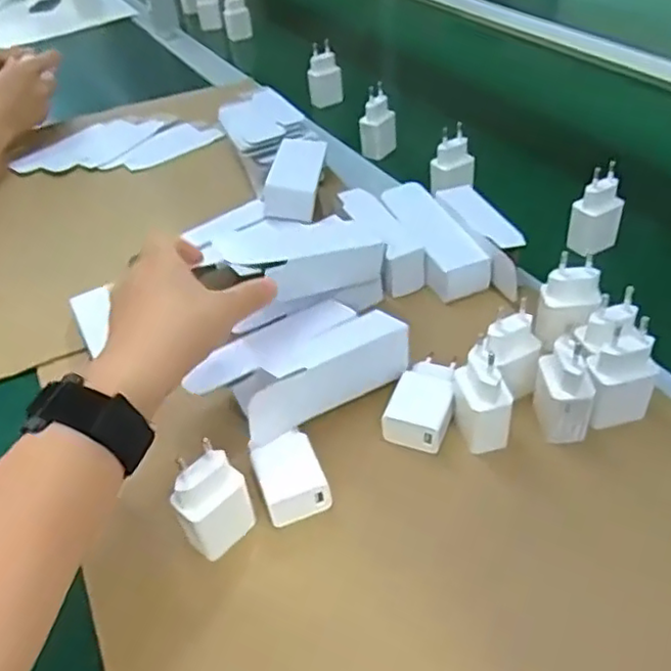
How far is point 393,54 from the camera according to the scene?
136.9 cm

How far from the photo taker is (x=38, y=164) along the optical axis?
800 mm

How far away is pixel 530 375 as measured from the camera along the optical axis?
0.458 metres

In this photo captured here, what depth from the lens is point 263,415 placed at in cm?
41.7

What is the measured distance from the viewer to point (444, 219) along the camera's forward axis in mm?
573

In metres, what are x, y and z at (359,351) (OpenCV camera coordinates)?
(0.016, 0.011, 0.446)

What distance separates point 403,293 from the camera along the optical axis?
0.562 meters

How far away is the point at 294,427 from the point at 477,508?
130 millimetres

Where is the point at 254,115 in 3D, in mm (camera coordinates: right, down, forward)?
(-93, -253, 756)

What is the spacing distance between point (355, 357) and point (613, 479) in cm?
18.5

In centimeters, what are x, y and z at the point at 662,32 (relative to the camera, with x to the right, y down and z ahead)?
(61.9, -57.4, 124.8)

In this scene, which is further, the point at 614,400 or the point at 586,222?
the point at 586,222

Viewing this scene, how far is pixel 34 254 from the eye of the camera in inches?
30.12

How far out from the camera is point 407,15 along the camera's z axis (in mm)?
1290

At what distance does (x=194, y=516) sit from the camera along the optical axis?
0.372 metres

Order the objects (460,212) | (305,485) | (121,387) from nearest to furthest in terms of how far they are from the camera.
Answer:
(121,387), (305,485), (460,212)

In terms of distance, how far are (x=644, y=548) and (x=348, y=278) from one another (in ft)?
0.916

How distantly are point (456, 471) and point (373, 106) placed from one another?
0.475 meters

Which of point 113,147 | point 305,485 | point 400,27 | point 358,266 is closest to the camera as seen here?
point 305,485

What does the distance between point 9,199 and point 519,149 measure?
923 millimetres

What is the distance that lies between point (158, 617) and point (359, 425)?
0.171m

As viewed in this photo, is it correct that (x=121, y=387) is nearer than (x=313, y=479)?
Yes

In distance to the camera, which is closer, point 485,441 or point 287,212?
point 485,441
